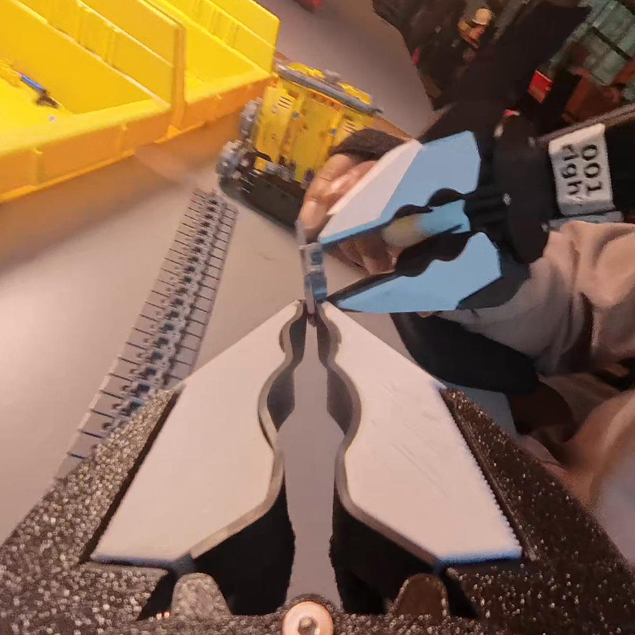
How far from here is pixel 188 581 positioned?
5.7cm

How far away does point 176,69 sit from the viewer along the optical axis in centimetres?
34.7

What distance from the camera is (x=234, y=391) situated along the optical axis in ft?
0.313

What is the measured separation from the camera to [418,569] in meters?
0.062

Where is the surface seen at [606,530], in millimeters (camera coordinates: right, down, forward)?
(188, 140, 272)

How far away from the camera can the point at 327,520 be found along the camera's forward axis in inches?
9.04

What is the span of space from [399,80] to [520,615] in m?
1.010

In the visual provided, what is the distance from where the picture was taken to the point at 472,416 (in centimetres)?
8.8

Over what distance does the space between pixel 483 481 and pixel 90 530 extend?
64 millimetres

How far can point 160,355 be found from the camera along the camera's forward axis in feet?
0.824

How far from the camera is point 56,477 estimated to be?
0.182 meters

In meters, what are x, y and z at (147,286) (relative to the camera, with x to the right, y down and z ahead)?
(-0.110, -0.018, 0.286)

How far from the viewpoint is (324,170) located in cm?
21.3

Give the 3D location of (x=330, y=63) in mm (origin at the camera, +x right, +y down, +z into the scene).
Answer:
(22, -409, 755)
